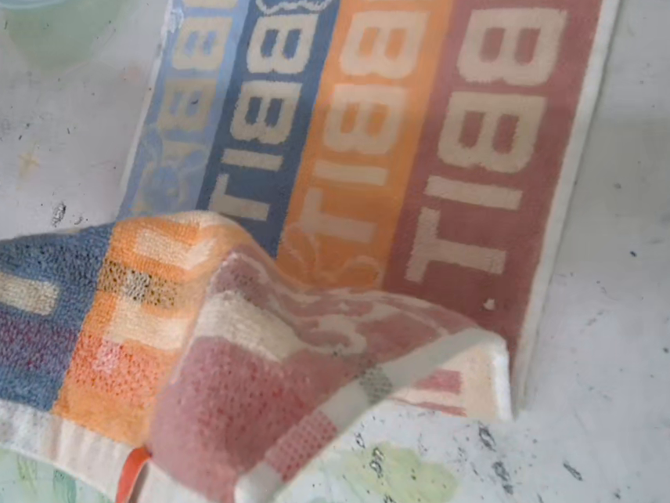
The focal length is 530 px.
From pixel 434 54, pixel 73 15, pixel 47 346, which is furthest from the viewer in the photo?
pixel 73 15

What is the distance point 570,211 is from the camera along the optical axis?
0.247 metres

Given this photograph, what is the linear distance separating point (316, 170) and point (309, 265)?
0.050m

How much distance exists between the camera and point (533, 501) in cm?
23.6

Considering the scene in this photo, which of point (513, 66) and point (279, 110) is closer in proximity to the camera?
point (513, 66)

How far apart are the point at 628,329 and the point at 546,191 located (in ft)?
0.202

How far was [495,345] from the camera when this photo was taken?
220 millimetres

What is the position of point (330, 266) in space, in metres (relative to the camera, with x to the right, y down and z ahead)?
(-0.005, 0.008, 0.281)

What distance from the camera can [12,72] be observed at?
41.0 centimetres

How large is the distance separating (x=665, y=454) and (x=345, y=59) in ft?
0.724

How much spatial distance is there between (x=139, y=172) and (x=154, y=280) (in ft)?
0.624

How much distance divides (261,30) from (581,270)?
21.4 centimetres

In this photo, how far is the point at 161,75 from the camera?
34.6 centimetres

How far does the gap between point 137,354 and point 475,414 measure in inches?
6.05

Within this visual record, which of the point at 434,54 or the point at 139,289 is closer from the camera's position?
the point at 139,289

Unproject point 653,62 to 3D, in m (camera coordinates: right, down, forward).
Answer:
(0.129, -0.073, 0.244)

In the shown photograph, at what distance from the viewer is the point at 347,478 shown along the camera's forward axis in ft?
0.865

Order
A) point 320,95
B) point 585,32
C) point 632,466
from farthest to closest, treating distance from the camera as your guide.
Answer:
point 320,95
point 585,32
point 632,466

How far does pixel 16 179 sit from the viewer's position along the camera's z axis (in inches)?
15.37

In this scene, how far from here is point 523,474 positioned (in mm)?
238

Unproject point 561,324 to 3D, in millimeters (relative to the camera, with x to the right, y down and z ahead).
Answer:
(93, 29, 242)

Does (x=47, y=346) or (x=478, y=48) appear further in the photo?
(x=478, y=48)

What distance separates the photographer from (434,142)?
0.271 meters
